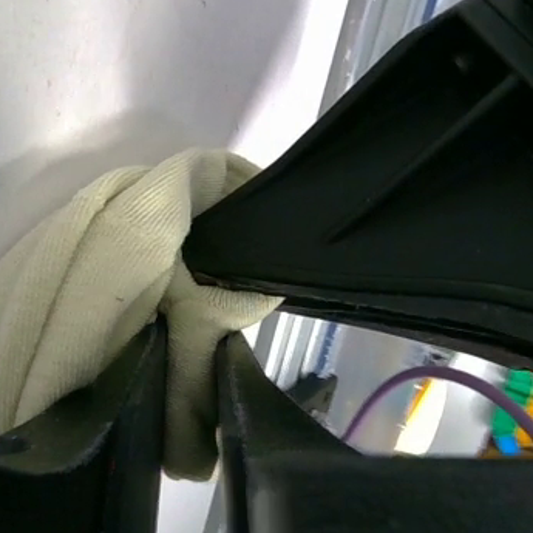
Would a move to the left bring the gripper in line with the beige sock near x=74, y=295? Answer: yes
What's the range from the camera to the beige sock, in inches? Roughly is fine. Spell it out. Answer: four inches
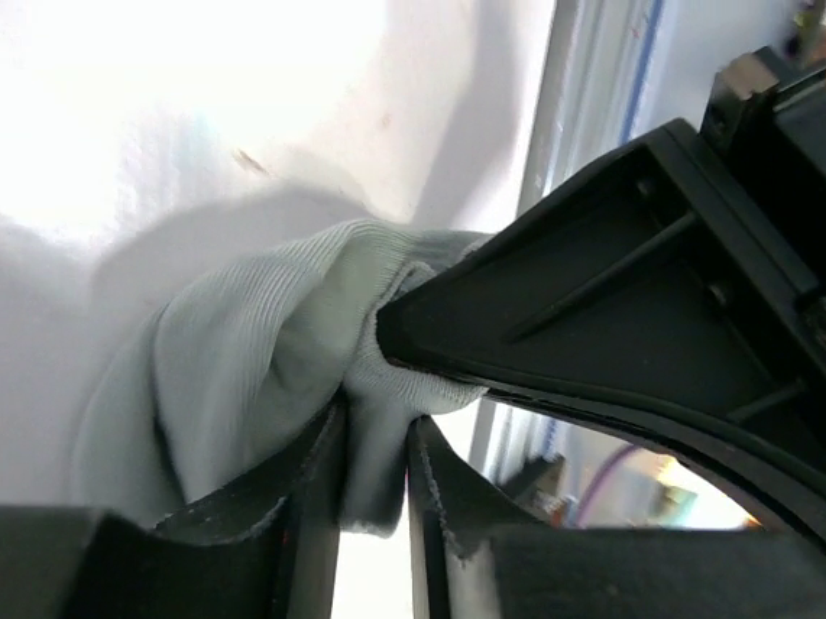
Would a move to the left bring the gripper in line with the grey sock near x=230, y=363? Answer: yes
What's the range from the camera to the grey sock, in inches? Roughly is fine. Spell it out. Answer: four inches
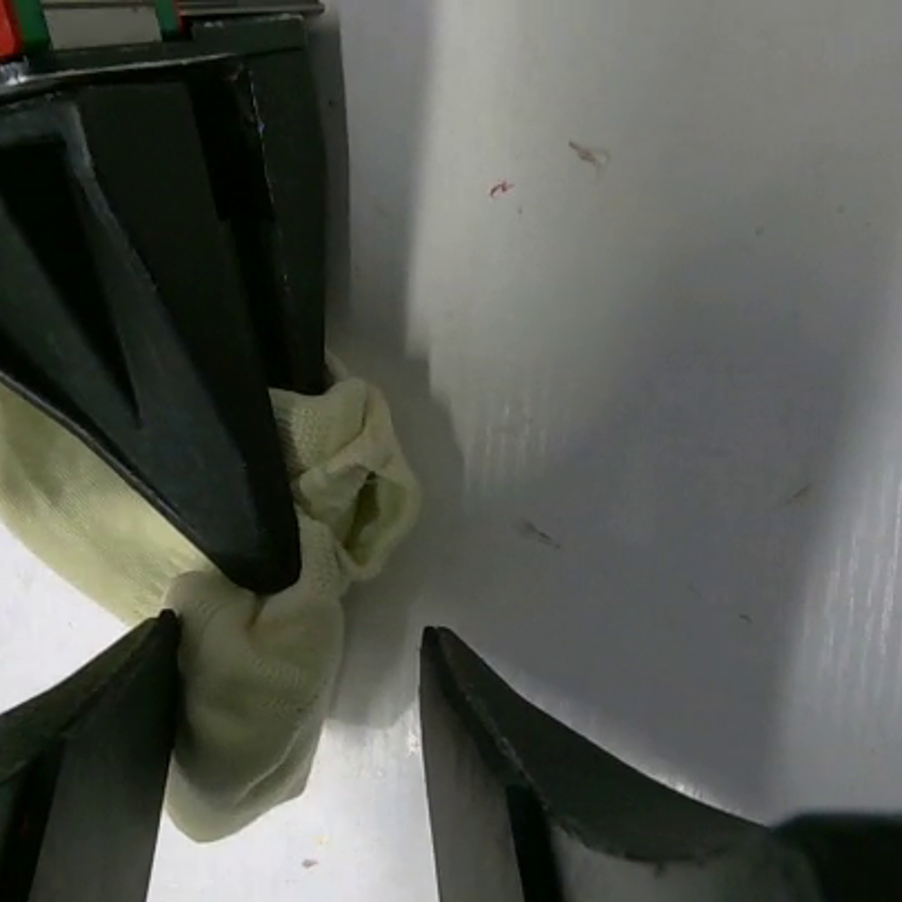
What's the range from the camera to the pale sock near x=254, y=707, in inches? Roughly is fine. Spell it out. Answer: six inches
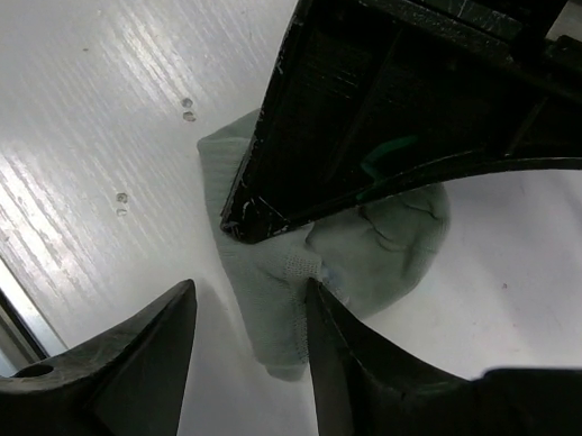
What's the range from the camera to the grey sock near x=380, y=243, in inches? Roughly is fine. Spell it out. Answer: seven inches
